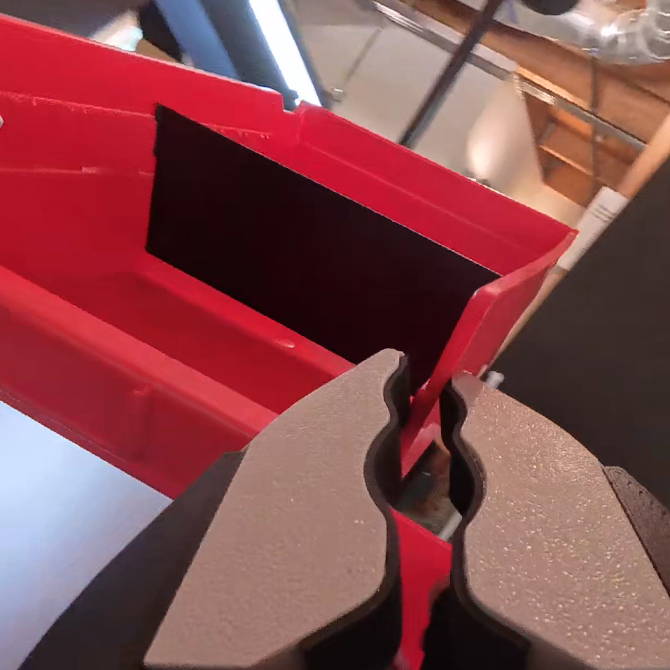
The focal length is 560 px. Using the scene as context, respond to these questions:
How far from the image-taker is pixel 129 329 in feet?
0.876

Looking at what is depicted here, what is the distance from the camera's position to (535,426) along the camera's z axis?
0.097 m

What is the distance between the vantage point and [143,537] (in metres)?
0.082

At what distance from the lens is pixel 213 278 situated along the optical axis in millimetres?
308

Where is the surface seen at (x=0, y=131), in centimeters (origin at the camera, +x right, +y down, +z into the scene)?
(-11.8, -7.1, 24.3)

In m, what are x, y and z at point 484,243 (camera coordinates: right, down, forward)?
(0.103, -0.058, 0.372)

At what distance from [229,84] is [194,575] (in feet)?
1.026

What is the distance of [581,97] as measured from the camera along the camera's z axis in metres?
4.737

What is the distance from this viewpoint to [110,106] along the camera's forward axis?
0.920 feet

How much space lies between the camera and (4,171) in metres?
0.250

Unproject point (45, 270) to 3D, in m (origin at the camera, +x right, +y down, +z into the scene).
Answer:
(-0.123, -0.025, 0.281)

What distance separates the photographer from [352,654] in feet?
0.215

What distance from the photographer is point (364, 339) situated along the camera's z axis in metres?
0.278
